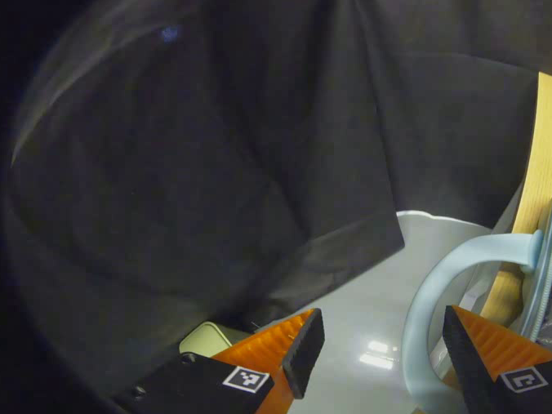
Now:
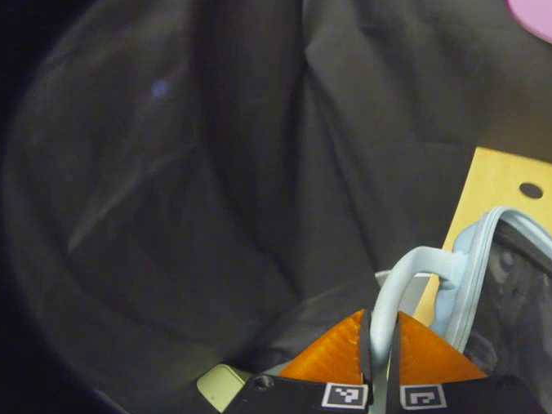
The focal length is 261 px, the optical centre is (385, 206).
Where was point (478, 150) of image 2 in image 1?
[541, 76]
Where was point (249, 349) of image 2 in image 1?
[241, 301]
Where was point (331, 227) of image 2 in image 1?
[353, 151]
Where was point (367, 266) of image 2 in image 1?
[389, 201]
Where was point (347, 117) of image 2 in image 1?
[389, 17]
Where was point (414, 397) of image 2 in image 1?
on the gripper
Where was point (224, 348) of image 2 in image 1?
[207, 301]
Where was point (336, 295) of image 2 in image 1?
[348, 237]
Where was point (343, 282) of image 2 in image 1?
[357, 222]
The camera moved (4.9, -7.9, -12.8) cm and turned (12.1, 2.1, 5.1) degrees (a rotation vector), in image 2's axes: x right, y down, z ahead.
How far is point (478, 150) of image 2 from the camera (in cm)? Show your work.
In image 1: (541, 76)
Lens distortion: too large to triangulate
Depth ≈ 60.0 cm
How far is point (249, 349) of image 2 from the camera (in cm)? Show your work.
In image 1: (241, 301)
Lens distortion: too large to triangulate
Depth ≈ 61.9 cm
